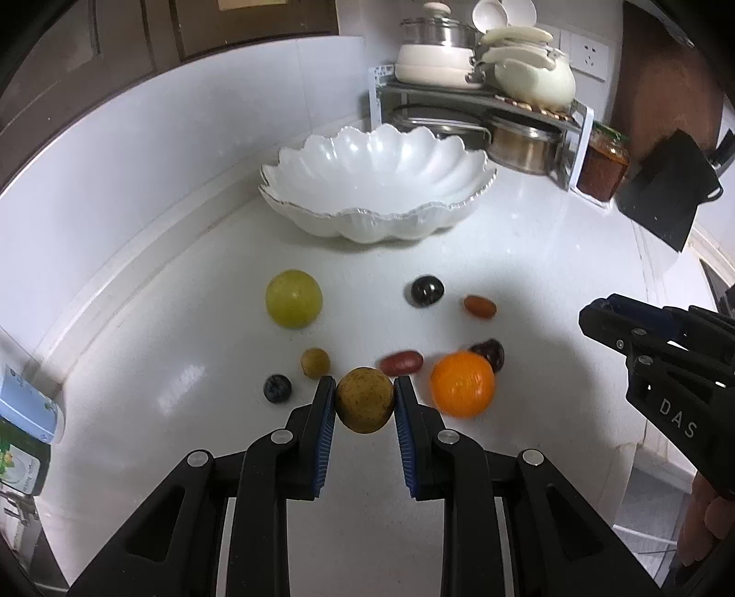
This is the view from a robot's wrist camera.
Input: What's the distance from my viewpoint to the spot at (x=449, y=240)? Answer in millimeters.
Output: ~296 millimeters
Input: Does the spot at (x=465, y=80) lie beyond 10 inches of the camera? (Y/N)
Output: Y
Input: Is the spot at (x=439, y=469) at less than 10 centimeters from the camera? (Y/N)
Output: Y
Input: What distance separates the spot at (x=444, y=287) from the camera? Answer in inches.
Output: ~9.2 inches
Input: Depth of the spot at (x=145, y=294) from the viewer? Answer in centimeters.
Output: ~28.4 centimeters
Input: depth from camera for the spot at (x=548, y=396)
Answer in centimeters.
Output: ~18.0 centimeters
